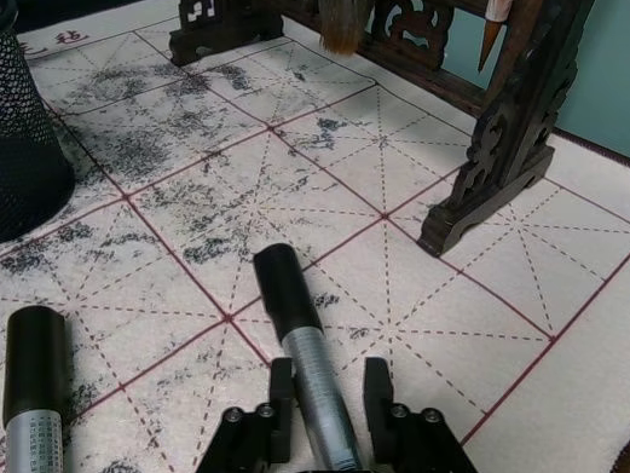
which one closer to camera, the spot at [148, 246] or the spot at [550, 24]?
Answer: The spot at [550, 24]
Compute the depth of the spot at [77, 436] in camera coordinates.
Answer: 0.171 m
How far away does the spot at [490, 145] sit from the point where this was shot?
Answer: 0.212 m
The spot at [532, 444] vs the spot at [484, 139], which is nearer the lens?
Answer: The spot at [532, 444]
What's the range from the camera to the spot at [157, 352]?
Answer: 0.195 m
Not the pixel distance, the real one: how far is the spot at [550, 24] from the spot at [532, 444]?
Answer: 0.159 m
